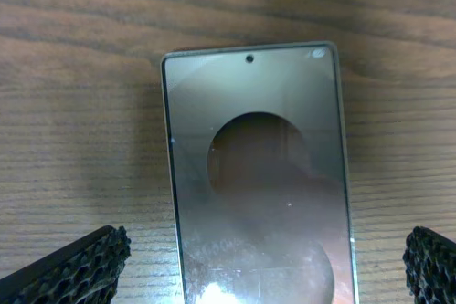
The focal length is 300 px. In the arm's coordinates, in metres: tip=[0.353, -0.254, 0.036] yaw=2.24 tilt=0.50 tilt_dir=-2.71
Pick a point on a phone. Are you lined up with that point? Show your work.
Phone: at (257, 158)
Where the gripper would land: (253, 218)
Gap right in the image ≈ 0.000 m
Gap up in the image ≈ 0.026 m
Image right, in the arm's axes = (cos(yaw), sin(yaw)) = (cos(2.24), sin(2.24)) = (-0.620, 0.784)
Image up, in the arm's axes = (-sin(yaw), cos(yaw)) = (-0.784, -0.620)
Move = gap right · image right + gap up · image up = 0.000 · (-0.620, 0.784) + 0.026 · (-0.784, -0.620) = (-0.020, -0.016) m
New position = tip + move = (0.353, -0.254) + (-0.020, -0.016) = (0.333, -0.270) m
Distance to move = √((-0.020)² + (-0.016)²) = 0.026 m
Lined up (within 0.02 m)? 0.026 ≥ 0.02, so no
